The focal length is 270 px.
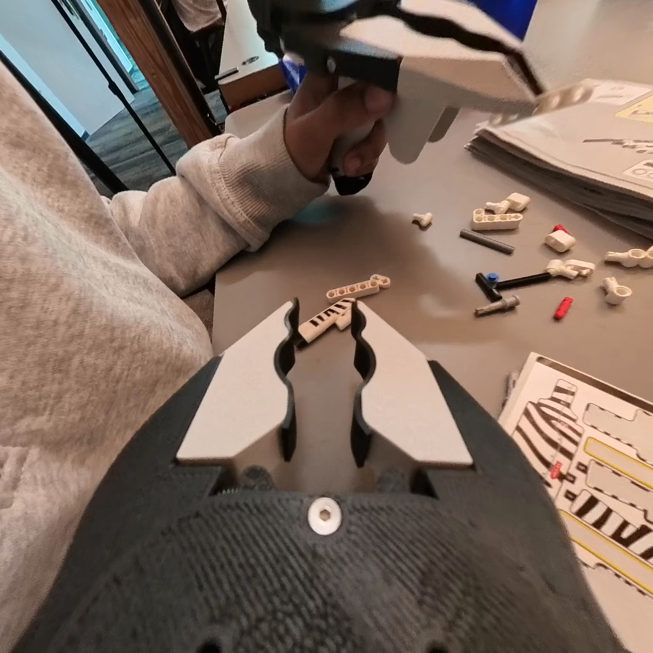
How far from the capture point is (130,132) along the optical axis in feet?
9.78

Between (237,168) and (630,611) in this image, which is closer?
(630,611)

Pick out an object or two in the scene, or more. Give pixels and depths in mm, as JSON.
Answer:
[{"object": "white beam", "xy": [356, 288], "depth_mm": 203}, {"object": "blue pin", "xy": [492, 278], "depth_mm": 181}, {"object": "red pin", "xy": [563, 308], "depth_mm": 161}]

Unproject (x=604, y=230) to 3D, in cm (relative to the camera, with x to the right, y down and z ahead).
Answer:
(18.7, -6.5, 18.4)

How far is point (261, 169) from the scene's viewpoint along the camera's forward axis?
21.8 cm

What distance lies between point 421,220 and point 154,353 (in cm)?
21.6

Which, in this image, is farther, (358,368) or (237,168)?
(237,168)

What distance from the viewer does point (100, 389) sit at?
5.52 inches

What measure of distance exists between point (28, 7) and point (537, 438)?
5086mm

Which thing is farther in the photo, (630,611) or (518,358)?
(518,358)

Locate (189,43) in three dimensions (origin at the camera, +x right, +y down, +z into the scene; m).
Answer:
(-0.796, -1.640, 1.589)

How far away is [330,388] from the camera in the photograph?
0.577 feet

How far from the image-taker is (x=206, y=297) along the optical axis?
0.27 metres

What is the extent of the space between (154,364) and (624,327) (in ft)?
0.87

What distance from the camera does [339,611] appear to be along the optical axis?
40 millimetres

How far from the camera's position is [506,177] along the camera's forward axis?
23.3cm

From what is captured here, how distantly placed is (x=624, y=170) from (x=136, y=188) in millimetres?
2813

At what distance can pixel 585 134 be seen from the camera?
0.21m
